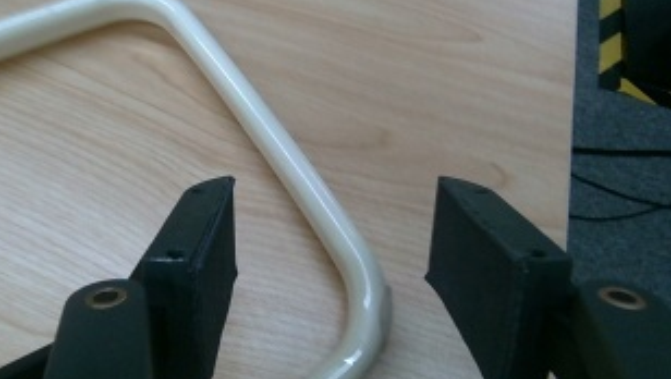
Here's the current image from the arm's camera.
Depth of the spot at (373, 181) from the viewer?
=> About 0.159 meters.
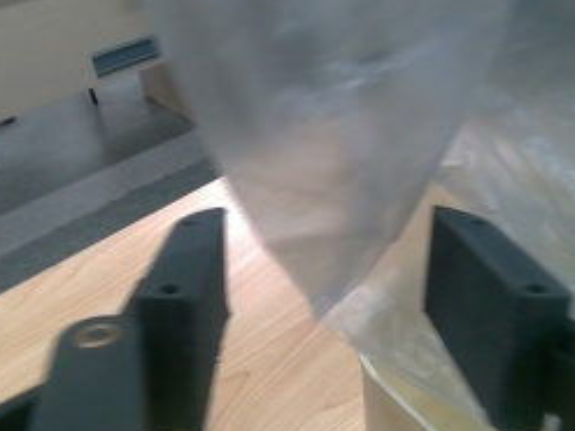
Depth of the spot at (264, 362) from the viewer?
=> About 0.310 meters.
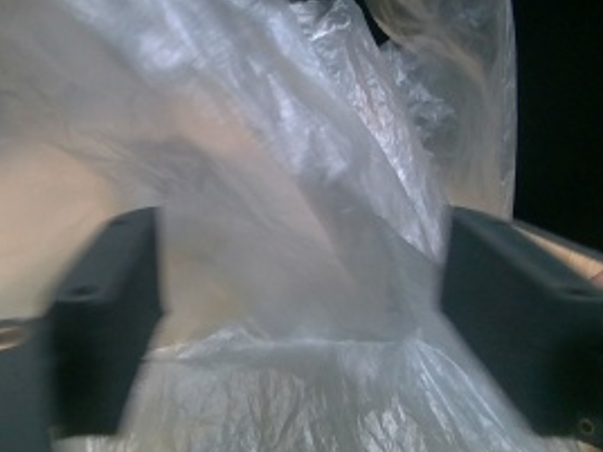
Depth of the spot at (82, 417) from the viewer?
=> About 0.074 meters.
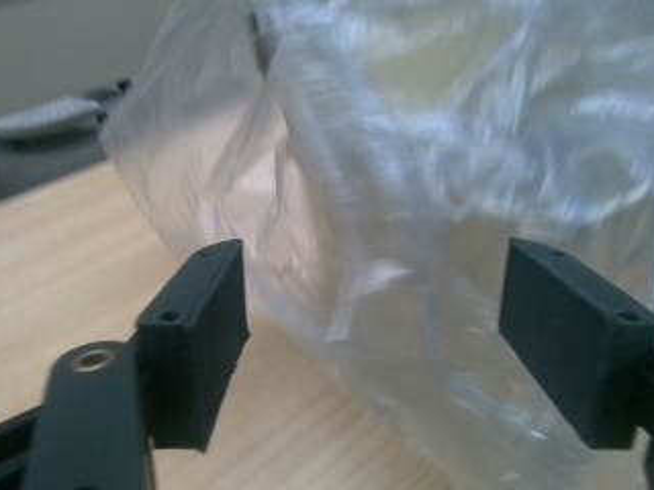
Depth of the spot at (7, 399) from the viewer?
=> About 0.248 meters.
